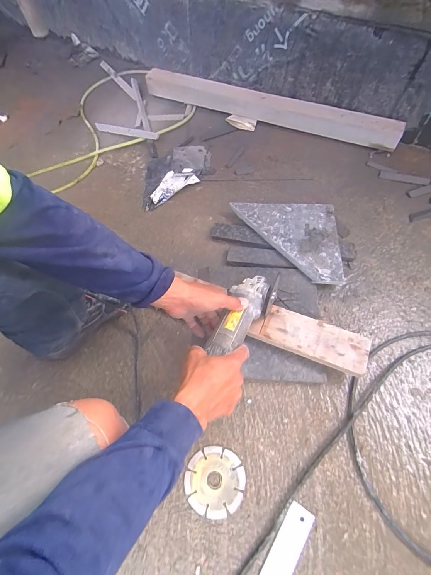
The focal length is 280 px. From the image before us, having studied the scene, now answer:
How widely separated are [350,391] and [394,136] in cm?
75.0

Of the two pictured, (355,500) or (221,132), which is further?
(221,132)

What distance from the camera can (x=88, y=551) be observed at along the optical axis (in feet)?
0.748

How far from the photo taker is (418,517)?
1.564ft

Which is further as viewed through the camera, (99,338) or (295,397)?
(99,338)

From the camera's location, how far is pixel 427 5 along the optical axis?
0.674m

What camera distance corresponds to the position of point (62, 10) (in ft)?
3.814

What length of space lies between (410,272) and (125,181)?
83.0 centimetres

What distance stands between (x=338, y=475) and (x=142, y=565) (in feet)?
1.182

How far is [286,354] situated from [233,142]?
703mm

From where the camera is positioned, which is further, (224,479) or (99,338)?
(99,338)

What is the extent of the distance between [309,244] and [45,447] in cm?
63.1

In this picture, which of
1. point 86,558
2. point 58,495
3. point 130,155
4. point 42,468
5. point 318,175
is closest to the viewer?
point 86,558

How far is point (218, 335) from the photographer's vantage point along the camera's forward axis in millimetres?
492

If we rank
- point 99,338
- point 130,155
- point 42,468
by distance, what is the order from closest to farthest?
point 42,468 → point 99,338 → point 130,155

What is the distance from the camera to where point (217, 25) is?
3.005 ft

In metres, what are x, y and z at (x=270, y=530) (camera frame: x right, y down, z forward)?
(0.092, 0.403, 0.470)

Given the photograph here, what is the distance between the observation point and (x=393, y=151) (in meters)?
0.866

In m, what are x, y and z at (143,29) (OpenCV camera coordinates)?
(-0.264, -0.940, 1.035)

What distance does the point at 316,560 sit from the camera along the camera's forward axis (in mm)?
456

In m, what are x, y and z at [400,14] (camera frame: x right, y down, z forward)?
(0.455, -0.670, 0.697)

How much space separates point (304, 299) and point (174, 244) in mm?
356

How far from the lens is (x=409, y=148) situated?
34.57 inches
